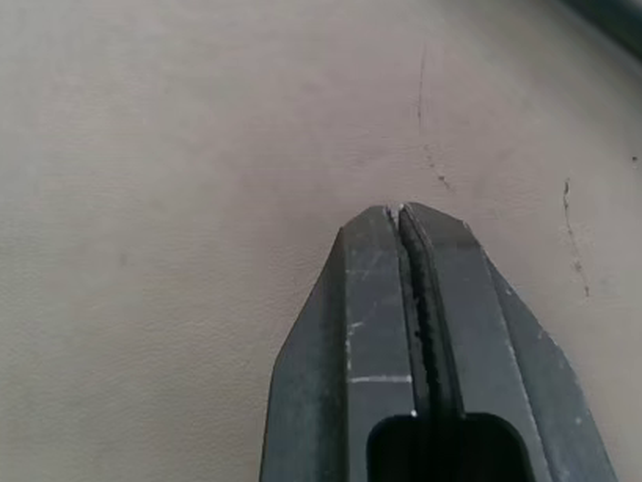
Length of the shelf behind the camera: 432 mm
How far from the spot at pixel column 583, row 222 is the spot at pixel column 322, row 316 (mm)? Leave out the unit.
53
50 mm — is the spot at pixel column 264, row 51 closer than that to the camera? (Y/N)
N
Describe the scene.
A dark grey gripper with its two jaws nearly closed points at a pale, pinkish-beige surface. The surface has a fine texture and a few thin dark marks on the right. A blurry dark edge shows in the top right corner.
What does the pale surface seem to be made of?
Leather or a leather-like material
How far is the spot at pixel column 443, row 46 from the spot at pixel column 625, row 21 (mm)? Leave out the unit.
31
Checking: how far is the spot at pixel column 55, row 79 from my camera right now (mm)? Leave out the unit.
108
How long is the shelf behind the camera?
432 mm
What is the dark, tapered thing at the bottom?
The gripper's jaws
